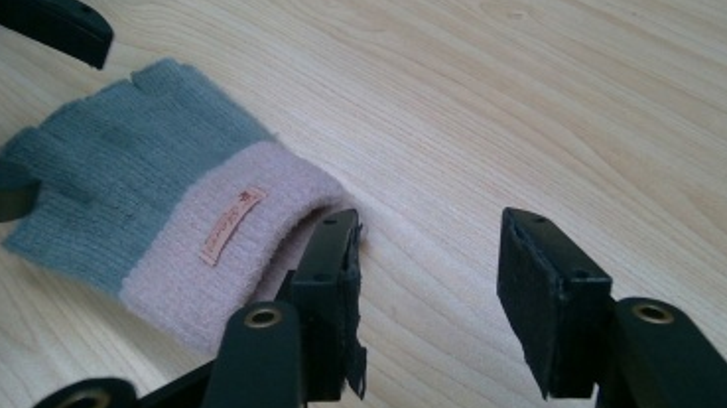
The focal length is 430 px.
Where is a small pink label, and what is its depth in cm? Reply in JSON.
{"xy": [251, 198], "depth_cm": 15.8}
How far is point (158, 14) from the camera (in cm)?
26.8
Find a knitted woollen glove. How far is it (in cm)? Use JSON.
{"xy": [190, 148], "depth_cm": 20.6}
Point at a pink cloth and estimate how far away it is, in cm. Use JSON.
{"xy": [184, 294], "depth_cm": 14.8}
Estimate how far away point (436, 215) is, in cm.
20.1
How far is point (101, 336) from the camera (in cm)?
17.3
